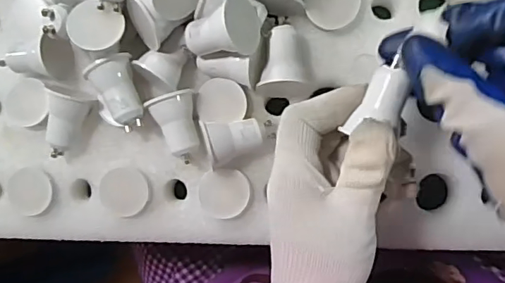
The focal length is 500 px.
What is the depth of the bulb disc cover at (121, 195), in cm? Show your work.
Edge pixels: (98, 191), (150, 191)
True size ≈ 3.7 cm
Size in the image = 150 - 98 = 52 px
Distance = focal length · true size / size in the image = 500 · 3.7 / 52 = 35.6 cm
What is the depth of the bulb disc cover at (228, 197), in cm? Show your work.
Edge pixels: (198, 194), (251, 194)
True size ≈ 3.7 cm
Size in the image = 251 - 198 = 53 px
Distance = focal length · true size / size in the image = 500 · 3.7 / 53 = 34.9 cm
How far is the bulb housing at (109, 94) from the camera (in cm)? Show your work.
Edge pixels: (106, 56), (125, 127)
True size ≈ 5.0 cm
Size in the image = √((125 - 106)² + (127 - 56)²) = 73 px
Distance = focal length · true size / size in the image = 500 · 5.0 / 73 = 34.2 cm
